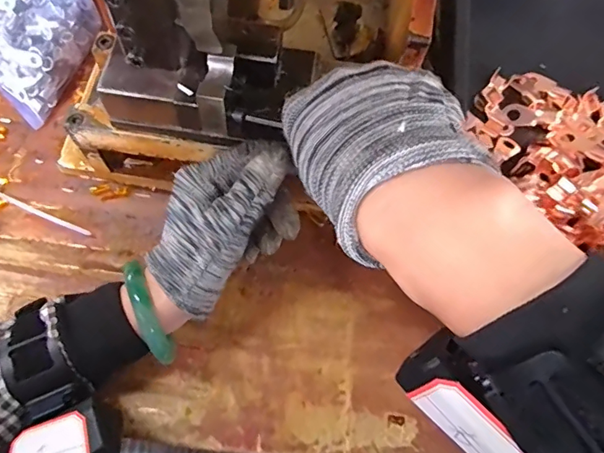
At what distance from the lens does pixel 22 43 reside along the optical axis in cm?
37.5

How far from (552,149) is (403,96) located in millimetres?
269

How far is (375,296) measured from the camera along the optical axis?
37.1 cm

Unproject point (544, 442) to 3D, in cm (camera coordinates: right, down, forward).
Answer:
(7.0, 6.3, 15.6)

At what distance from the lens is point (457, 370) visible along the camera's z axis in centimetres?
19.8

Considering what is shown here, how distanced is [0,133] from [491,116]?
1.408ft

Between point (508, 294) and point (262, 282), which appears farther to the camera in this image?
point (262, 282)

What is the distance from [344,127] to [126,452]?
0.382 m

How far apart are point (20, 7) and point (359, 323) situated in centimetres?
39.7

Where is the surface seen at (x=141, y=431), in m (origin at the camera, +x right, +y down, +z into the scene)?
(-0.109, 0.137, 0.323)

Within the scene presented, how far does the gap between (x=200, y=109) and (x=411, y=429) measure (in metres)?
0.251

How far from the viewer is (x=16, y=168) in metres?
0.383

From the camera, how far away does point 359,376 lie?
0.349 m

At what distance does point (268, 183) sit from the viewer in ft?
0.919

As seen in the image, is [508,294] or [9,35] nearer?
[508,294]

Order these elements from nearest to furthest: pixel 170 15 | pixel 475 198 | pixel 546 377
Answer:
pixel 546 377
pixel 475 198
pixel 170 15

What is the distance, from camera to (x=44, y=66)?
1.257 feet

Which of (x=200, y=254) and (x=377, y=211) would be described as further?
(x=200, y=254)

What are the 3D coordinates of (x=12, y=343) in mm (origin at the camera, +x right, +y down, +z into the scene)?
(-174, 70, 274)

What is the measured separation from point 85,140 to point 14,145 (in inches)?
4.70

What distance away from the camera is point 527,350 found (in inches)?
6.09

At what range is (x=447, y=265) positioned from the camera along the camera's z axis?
170 millimetres

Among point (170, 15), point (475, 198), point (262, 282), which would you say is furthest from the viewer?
point (262, 282)
